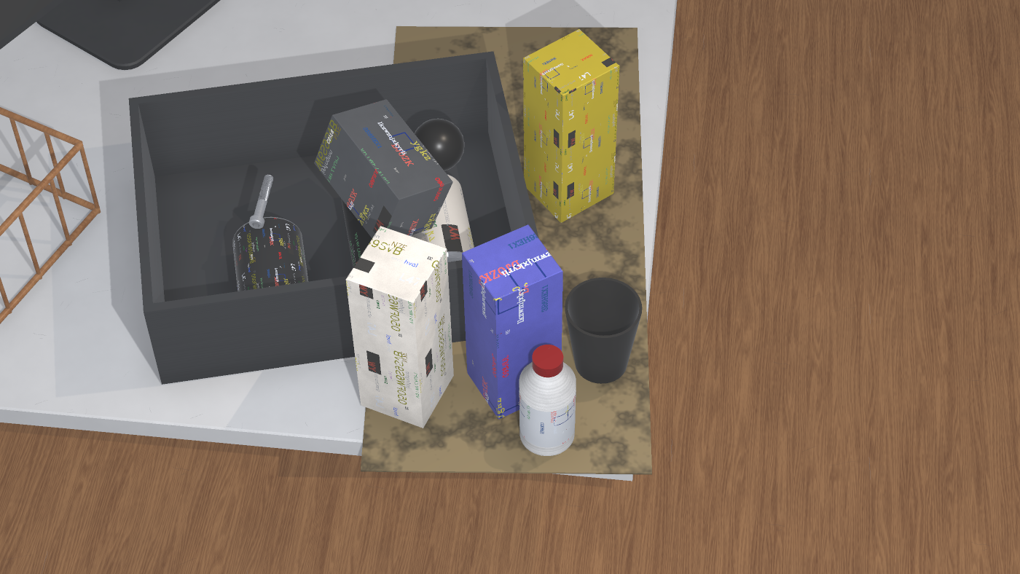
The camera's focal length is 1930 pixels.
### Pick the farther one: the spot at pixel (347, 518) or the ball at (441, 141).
the spot at pixel (347, 518)

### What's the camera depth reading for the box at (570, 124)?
approx. 2.01m

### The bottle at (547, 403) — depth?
approx. 1.86m

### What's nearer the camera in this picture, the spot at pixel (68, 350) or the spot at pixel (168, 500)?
the spot at pixel (68, 350)

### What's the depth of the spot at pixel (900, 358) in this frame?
approx. 3.00m

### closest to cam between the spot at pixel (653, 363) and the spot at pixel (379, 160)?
the spot at pixel (379, 160)

